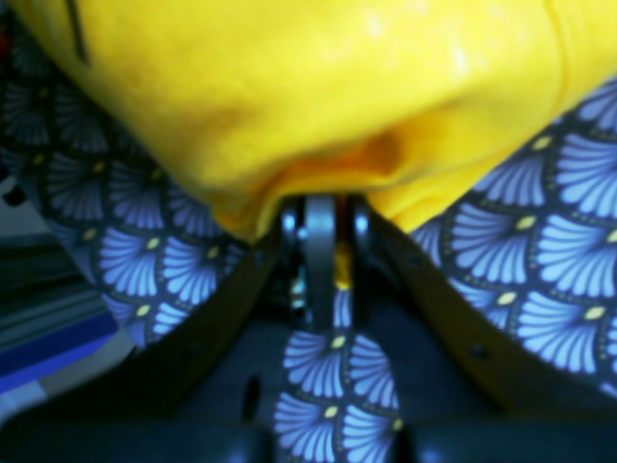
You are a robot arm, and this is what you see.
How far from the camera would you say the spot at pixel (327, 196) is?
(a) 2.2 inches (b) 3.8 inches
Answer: (b) 3.8 inches
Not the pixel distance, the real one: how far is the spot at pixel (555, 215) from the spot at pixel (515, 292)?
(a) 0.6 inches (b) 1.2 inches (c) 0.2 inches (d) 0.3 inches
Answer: (b) 1.2 inches
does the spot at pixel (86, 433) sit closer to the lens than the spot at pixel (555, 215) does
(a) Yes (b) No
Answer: (a) Yes
